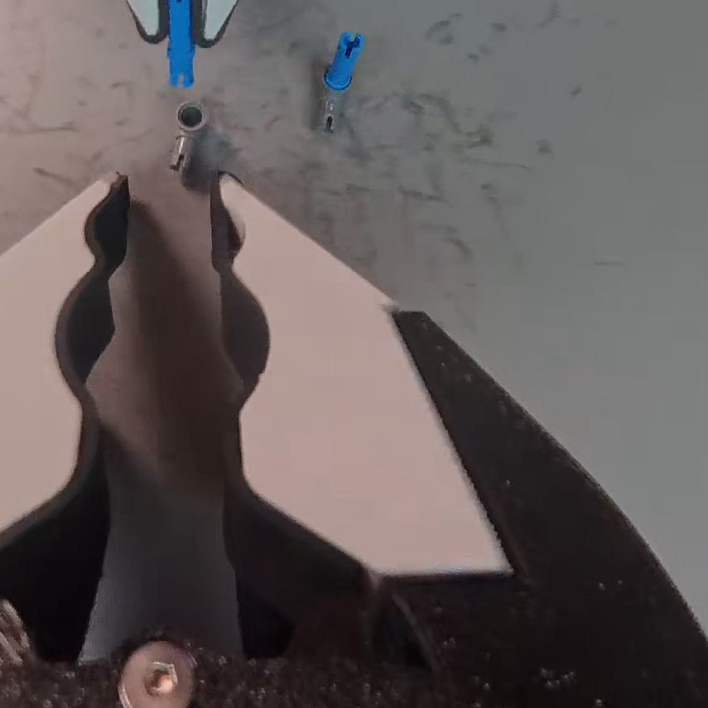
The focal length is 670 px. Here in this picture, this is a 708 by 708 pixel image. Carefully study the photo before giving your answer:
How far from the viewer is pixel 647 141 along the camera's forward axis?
172mm

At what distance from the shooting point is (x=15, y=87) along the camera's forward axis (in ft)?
0.457

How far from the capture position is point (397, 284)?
0.157 meters

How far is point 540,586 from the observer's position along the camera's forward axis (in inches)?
2.88

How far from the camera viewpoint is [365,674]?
0.058 m
